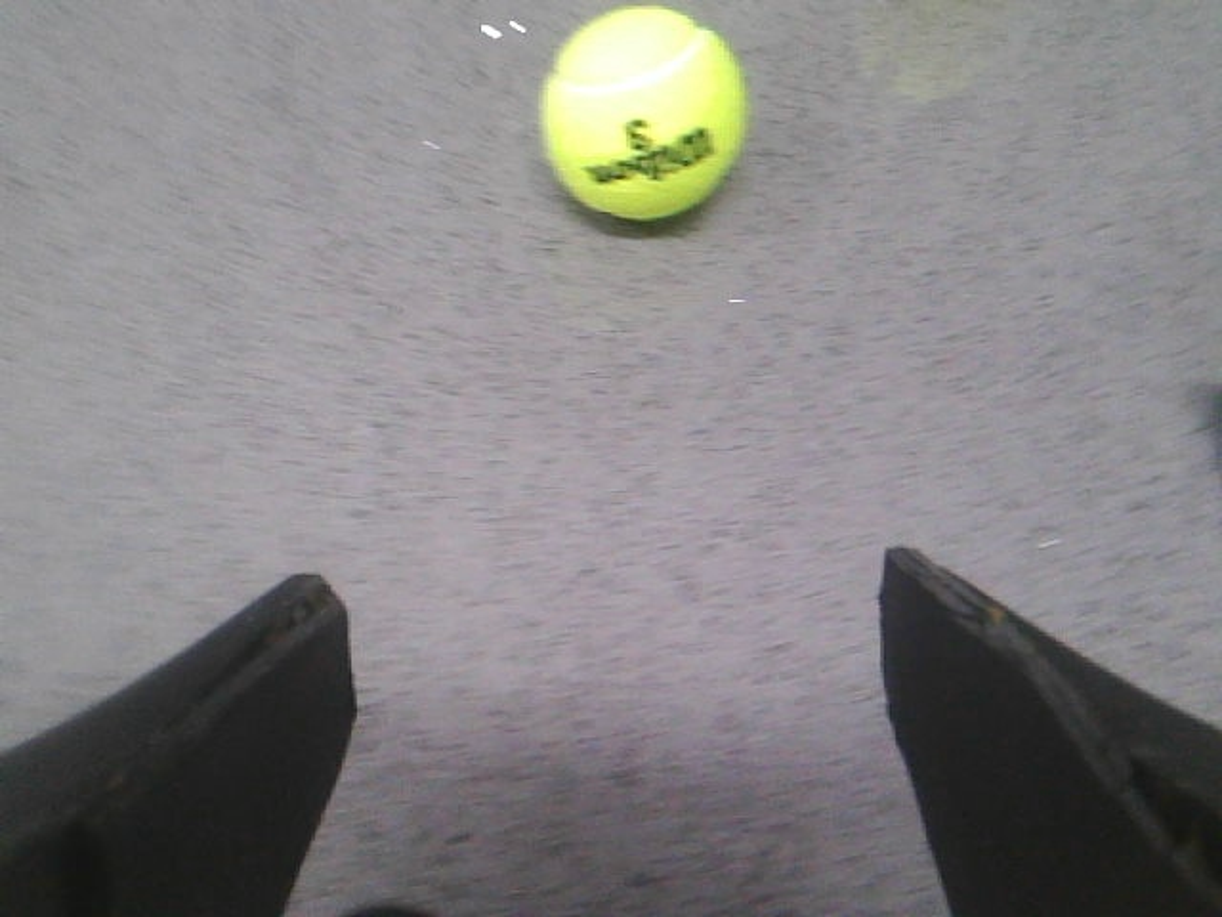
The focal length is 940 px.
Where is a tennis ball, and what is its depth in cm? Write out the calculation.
Location: (642, 106)
Edge pixels: (541, 112), (747, 112)
Apparent span = 747 - 541 = 206 px
Real span ≈ 6.6 cm
Depth = focal length * real span / apparent span = 940 * 6.6 / 206 = 30.1 cm
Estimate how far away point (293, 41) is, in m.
0.38
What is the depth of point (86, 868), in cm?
6.1
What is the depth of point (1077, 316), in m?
0.32
